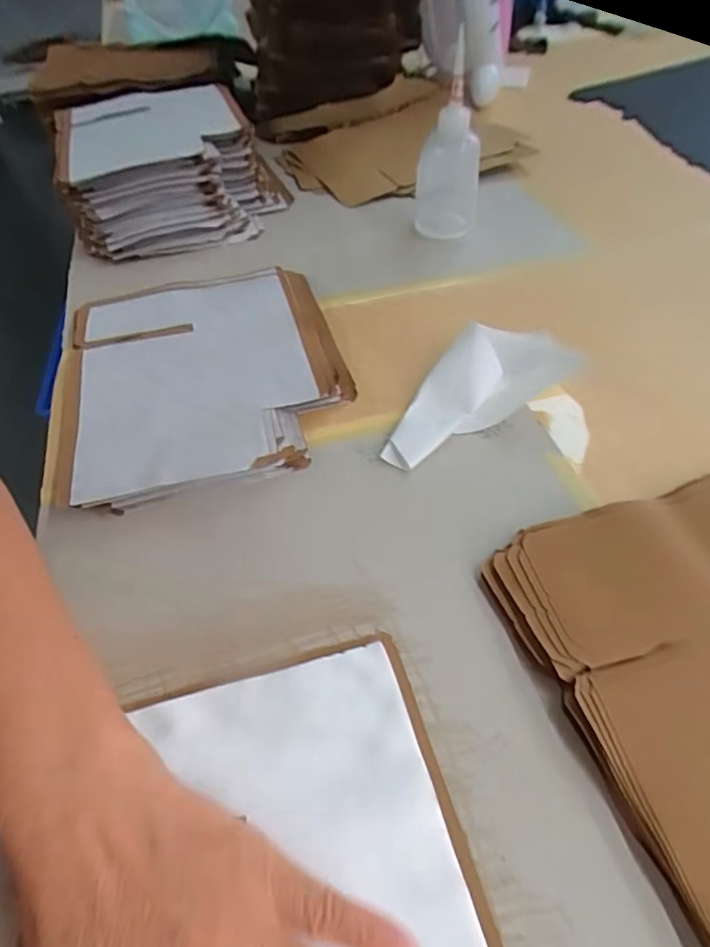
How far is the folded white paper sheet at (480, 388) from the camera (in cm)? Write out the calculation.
Edges: (380, 456), (555, 339)
Actual size ≈ 16.5 cm
Apparent size = sqrt((555 - 380)^2 + (456 - 339)^2) = 211 px
Focal length ≈ 530 px
Depth = focal length * actual size / apparent size = 530 * 16.5 / 211 = 41.4 cm
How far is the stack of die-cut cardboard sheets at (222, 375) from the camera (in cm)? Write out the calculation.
Edges: (57, 455), (356, 386)
Actual size ≈ 25.6 cm
Apparent size = sqrt((356 - 57)^2 + (455 - 386)^2) = 307 px
Depth = focal length * actual size / apparent size = 530 * 25.6 / 307 = 44.2 cm
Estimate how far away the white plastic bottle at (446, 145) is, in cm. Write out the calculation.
Edges: (461, 25), (449, 238)
Actual size ≈ 22.9 cm
Apparent size = sqrt((461 - 449)^2 + (238 - 25)^2) = 213 px
Depth = focal length * actual size / apparent size = 530 * 22.9 / 213 = 57.0 cm
